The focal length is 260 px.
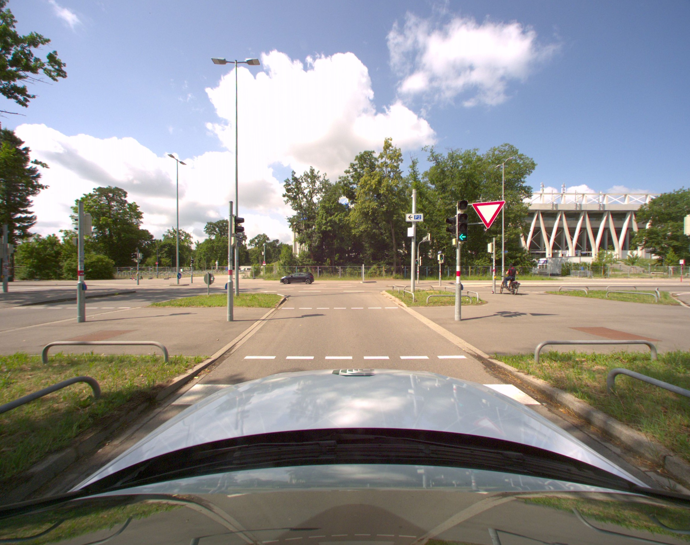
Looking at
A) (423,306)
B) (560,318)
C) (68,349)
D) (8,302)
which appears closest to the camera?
(68,349)

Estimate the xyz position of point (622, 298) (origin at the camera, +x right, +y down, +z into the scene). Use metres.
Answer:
(13.21, 1.31, 12.50)

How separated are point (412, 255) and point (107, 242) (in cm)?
6886

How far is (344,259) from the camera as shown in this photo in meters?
50.6

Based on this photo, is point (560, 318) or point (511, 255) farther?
point (511, 255)

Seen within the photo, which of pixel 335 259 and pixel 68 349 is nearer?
pixel 68 349

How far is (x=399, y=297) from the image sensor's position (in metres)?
12.4

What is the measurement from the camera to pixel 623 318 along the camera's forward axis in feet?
24.8

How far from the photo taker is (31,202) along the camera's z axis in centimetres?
4308

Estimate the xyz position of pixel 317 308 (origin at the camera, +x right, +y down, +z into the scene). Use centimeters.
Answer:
(-129, 146, 1023)

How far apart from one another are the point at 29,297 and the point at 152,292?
516 centimetres

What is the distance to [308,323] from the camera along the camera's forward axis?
7326 millimetres

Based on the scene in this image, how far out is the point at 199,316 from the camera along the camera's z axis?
8161 millimetres

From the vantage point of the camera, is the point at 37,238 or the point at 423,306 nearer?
the point at 423,306

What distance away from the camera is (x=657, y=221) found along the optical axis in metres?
60.7

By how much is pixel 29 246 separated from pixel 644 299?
217ft

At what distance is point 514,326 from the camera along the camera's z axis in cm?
678

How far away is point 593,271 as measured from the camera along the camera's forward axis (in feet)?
156

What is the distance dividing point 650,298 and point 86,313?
78.5 feet

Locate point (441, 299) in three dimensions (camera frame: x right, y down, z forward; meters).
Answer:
(4.13, 1.25, 11.59)

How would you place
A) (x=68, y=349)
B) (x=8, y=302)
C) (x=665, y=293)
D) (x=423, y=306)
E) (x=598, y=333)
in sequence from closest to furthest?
(x=68, y=349) < (x=598, y=333) < (x=423, y=306) < (x=8, y=302) < (x=665, y=293)

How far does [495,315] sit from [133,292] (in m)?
20.2

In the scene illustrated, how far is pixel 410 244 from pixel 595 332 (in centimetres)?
3831
